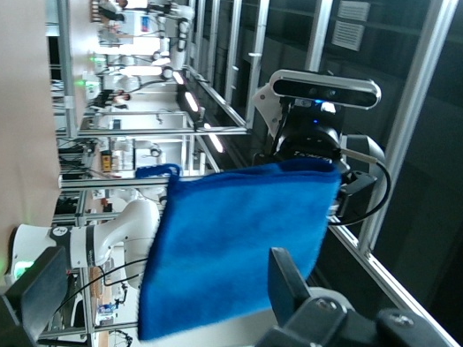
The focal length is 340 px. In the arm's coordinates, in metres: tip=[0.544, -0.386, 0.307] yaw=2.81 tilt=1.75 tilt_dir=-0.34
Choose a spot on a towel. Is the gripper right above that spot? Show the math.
Towel: pixel (223, 219)
Where the gripper would land: left of the image
Offset right in the image ~ -0.071 m (measured in the arm's xy plane; from this camera angle, the point appears right of the landing spot)
Offset up in the image ~ 0.002 m
Image right, in the arm's axes = (cos(yaw), sin(yaw)) = (cos(2.81), sin(2.81)) = (-0.946, 0.326)
Image up, in the arm's axes = (-sin(yaw), cos(yaw)) = (-0.326, -0.946)
Move = offset right * image right + offset up * image up = -0.071 * (-0.946, 0.326) + 0.002 * (-0.326, -0.946) = (0.067, -0.025) m
New position = tip + move = (0.544, -0.386) + (0.067, -0.025) = (0.611, -0.411) m
Distance to move = sqrt(0.067**2 + (-0.025)**2) = 0.072 m
Lined up (within 0.02 m)? 0.072 >= 0.02, so no
